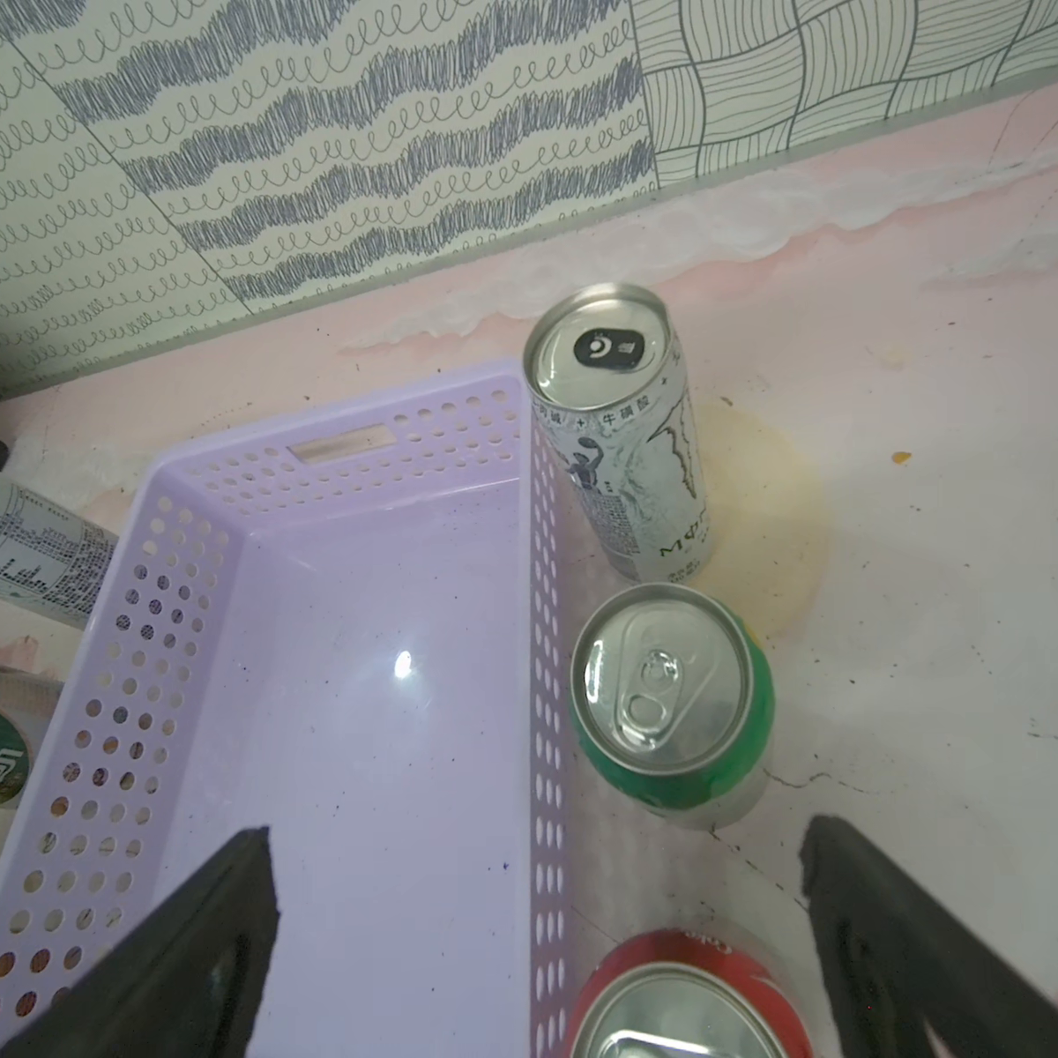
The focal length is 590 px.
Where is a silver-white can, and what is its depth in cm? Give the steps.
Pixel: (604, 354)
Edge pixels: (553, 451), (694, 422)
Apparent size = sqrt((694 - 553)**2 + (451 - 422)**2) = 144 px
Actual size ~ 5.3 cm
Distance = focal length * actual size / apparent size = 590 * 5.3 / 144 = 21.7 cm
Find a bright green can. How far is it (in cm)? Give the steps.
Pixel: (674, 703)
Edge pixels: (572, 696), (773, 714)
Apparent size = sqrt((773 - 572)**2 + (714 - 696)**2) = 202 px
Actual size ~ 5.9 cm
Distance = focal length * actual size / apparent size = 590 * 5.9 / 202 = 17.2 cm
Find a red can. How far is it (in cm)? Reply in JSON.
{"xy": [680, 994], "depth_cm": 14.4}
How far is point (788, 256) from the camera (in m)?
0.391
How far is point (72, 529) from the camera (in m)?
0.345
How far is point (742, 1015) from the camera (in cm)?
13.9
